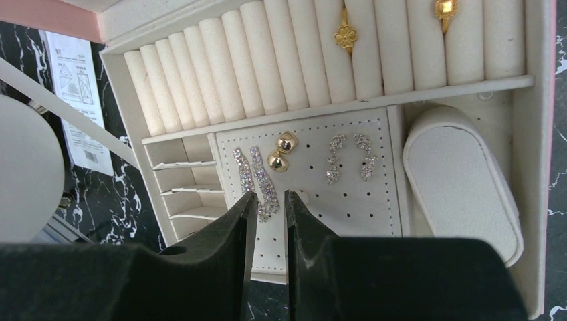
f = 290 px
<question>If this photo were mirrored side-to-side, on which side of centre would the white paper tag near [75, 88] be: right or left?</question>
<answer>Right</answer>
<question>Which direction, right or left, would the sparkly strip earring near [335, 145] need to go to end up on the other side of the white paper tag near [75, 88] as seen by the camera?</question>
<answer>Left</answer>
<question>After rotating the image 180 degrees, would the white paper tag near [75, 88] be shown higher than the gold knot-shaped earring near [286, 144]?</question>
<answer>No</answer>
